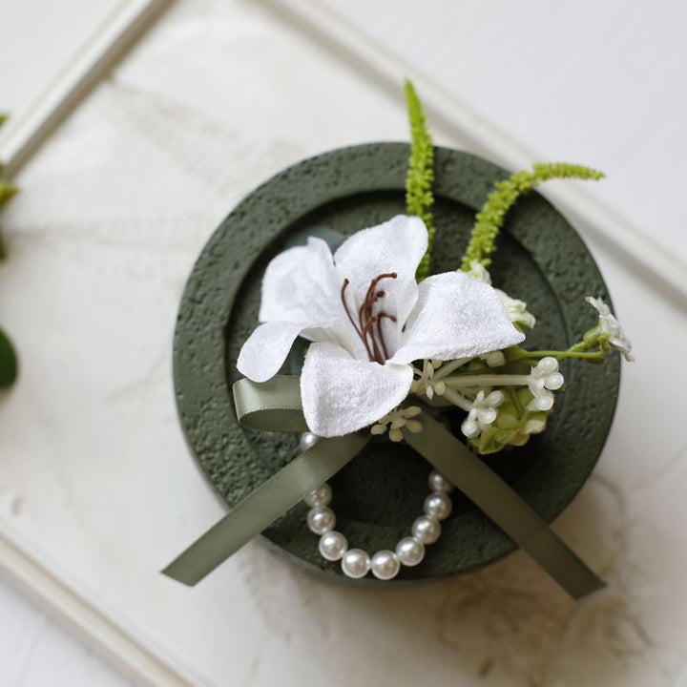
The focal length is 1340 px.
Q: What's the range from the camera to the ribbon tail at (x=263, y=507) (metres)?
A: 0.365
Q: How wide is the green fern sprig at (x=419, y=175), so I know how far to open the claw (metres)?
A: 0.008
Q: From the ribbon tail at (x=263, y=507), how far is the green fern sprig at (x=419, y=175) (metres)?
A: 0.104
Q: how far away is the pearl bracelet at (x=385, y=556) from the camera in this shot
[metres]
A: 0.371
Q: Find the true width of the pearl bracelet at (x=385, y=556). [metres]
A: 0.041
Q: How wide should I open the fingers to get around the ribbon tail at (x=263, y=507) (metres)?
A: 0.009
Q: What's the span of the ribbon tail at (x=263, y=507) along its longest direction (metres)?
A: 0.066
